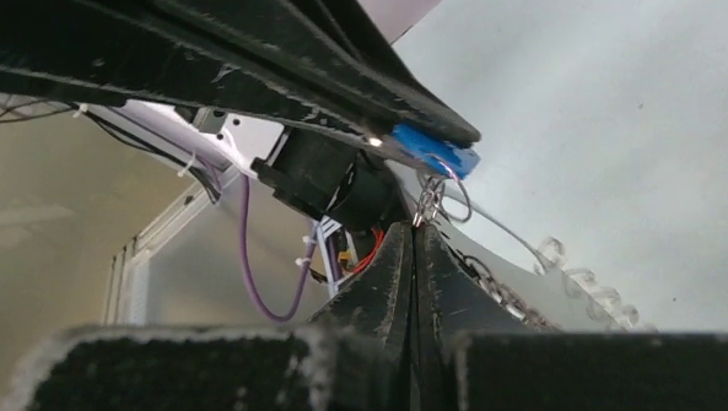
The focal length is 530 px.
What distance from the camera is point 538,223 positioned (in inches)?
17.08

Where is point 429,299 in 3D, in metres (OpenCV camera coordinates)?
(0.011, 0.016, 0.090)

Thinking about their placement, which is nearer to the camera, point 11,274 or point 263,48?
point 263,48

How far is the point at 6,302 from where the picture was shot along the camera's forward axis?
1316 mm

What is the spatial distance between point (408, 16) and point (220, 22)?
0.679 metres

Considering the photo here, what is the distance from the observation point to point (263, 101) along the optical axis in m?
0.140

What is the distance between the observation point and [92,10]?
119 mm

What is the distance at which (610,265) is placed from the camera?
0.376 meters

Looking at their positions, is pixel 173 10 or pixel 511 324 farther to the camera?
pixel 173 10

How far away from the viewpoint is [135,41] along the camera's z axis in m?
0.126

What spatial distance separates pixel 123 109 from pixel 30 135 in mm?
414

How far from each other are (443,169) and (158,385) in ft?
0.400

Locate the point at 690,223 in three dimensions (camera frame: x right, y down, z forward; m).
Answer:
(0.229, 0.013, 0.349)

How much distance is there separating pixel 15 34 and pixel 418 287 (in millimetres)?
99

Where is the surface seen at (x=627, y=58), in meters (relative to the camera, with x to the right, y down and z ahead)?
(0.235, -0.131, 0.440)

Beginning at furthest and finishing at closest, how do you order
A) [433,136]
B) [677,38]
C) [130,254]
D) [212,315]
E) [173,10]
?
[130,254] > [212,315] > [677,38] > [433,136] > [173,10]

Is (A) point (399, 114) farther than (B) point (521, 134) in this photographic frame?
No

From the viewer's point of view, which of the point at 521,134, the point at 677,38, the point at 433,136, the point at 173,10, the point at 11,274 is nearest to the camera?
the point at 173,10

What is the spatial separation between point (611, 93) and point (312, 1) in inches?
14.51

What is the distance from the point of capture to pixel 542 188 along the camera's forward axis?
0.446m

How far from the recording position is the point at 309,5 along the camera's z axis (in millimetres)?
153

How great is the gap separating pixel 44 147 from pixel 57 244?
0.857 ft

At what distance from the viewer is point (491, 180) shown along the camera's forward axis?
0.489 m
